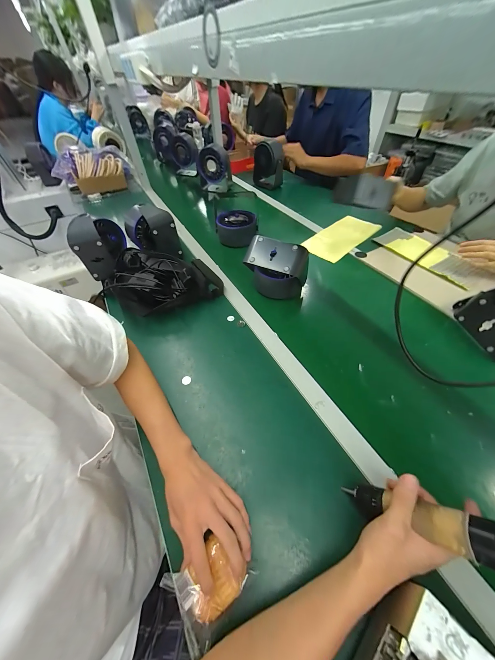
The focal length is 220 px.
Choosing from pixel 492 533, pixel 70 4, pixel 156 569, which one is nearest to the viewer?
pixel 492 533

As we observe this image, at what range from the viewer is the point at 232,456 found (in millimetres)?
372

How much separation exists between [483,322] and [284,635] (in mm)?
637

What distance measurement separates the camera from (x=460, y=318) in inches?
20.71

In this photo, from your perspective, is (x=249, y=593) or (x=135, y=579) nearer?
(x=249, y=593)

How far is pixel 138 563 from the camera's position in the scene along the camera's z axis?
325 mm

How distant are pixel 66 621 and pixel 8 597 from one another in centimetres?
8.4

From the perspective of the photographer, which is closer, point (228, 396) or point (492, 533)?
point (492, 533)

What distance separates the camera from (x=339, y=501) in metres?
0.324

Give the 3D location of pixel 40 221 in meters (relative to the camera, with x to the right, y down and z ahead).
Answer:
(-1.124, -0.591, 1.190)

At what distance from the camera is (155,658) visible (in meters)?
0.341

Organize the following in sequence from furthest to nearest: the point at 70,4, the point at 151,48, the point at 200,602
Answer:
the point at 70,4 → the point at 151,48 → the point at 200,602

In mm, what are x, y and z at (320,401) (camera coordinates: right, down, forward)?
(139, 136, 418)

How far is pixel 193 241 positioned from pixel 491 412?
2.939 feet

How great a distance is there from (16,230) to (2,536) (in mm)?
1562

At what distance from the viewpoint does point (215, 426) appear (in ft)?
1.309

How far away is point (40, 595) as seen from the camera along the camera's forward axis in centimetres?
18.5

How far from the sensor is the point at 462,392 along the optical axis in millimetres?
419

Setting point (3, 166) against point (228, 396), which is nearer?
point (228, 396)

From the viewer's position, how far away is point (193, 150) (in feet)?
3.812

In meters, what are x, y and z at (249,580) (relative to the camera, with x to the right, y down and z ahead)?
(0.002, 0.314, 0.274)

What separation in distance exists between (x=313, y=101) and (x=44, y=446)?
150.2 centimetres

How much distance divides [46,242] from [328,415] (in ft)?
5.409
